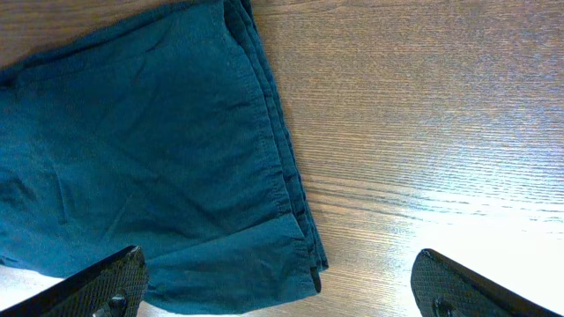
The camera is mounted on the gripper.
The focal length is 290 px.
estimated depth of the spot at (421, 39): 0.21 m
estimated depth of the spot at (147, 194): 0.31 m
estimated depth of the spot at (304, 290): 0.29 m
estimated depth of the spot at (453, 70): 0.21 m
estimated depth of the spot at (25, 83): 0.31 m
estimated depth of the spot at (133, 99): 0.28 m
